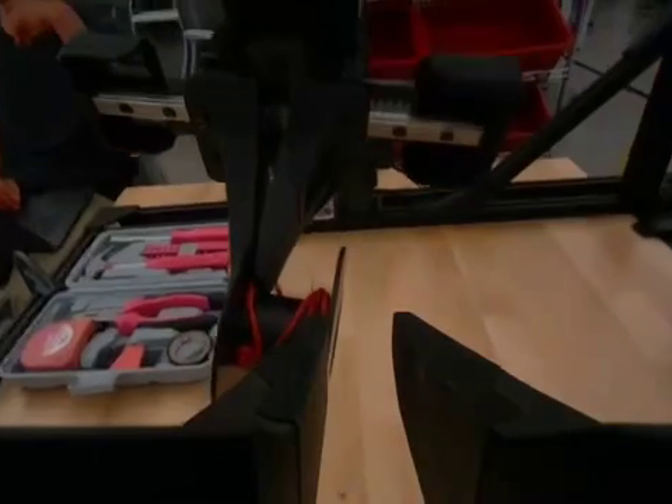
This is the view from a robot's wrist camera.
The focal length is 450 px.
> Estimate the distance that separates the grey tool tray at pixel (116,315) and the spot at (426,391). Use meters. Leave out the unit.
0.459
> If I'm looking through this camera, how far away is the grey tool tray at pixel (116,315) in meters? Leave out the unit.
0.467
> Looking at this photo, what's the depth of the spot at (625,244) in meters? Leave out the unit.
0.554
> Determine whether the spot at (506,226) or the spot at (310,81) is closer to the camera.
spot at (310,81)
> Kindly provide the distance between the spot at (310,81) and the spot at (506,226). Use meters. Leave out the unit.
0.490
